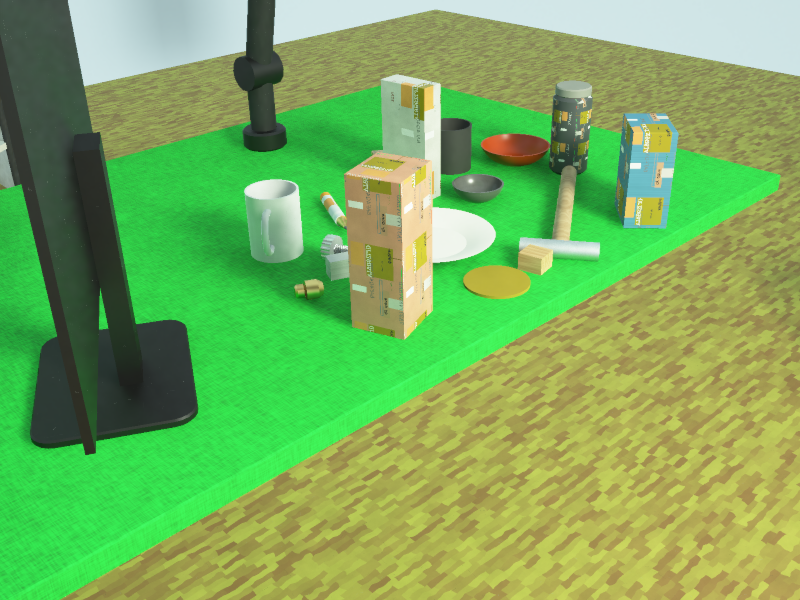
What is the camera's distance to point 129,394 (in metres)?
0.983

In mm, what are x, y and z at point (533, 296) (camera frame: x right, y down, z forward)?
(174, -5, 1179)

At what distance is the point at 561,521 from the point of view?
6.979ft

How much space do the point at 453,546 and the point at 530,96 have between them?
3604 millimetres

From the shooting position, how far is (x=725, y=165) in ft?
5.186

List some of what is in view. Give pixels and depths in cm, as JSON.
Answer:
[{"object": "bowl", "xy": [477, 187], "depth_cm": 149.1}, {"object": "jar", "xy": [570, 126], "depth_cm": 150.5}]

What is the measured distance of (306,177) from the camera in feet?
5.156

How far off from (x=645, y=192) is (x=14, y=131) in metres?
0.964

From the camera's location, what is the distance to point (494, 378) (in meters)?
2.658

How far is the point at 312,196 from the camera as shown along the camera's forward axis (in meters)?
1.495

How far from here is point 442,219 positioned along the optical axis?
4.513ft

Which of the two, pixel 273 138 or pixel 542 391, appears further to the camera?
pixel 542 391

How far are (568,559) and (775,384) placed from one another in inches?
38.24

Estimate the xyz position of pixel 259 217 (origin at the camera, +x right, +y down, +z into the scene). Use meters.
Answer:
(-0.194, -0.114, 1.250)

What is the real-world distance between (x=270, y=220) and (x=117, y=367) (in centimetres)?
34.5

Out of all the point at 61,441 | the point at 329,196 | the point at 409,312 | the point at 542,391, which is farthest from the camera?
the point at 542,391

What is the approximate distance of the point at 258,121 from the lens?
5.506ft
